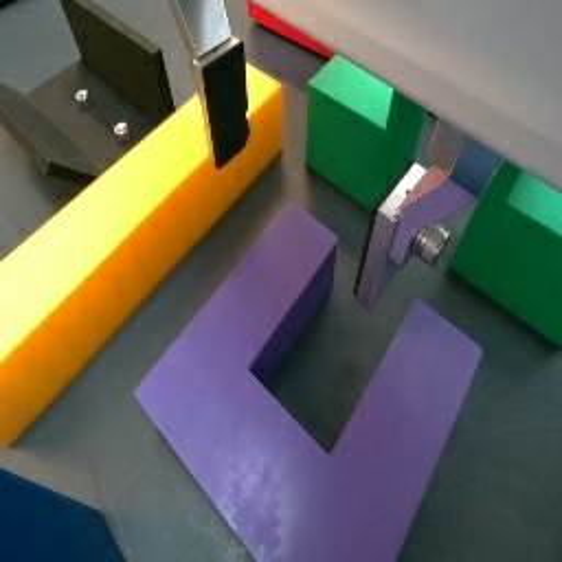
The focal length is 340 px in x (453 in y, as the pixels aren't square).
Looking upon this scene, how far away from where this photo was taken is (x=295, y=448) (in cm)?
12.3

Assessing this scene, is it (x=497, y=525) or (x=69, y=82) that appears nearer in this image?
(x=497, y=525)

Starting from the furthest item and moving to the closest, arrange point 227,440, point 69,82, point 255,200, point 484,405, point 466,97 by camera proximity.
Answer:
point 69,82, point 255,200, point 484,405, point 227,440, point 466,97

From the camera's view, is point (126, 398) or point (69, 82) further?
point (69, 82)

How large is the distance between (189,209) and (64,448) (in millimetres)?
105

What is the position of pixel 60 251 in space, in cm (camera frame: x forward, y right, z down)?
(15.8, -10.0, -1.0)

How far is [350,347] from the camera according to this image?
0.564 feet

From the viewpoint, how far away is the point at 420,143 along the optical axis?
9.26 inches

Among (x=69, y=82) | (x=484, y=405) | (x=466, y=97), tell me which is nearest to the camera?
(x=466, y=97)

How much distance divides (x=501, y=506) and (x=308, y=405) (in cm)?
8.4

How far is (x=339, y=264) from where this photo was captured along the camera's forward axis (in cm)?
19.4

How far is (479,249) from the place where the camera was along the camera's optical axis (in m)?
0.17

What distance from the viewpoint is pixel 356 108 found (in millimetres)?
181

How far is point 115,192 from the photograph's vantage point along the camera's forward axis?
0.566ft

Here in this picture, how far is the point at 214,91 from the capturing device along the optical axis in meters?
0.15

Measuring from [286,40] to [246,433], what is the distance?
0.871ft

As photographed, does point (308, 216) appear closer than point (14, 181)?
Yes

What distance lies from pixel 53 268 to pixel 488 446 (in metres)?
0.20

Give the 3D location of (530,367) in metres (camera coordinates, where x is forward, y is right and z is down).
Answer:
(0.164, 0.123, 0.032)

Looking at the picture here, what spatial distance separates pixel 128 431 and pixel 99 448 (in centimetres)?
1.3

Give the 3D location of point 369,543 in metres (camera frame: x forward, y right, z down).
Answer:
(0.110, 0.031, 0.064)

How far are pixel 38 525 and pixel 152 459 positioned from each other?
2.41 inches

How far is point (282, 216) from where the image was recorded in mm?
171
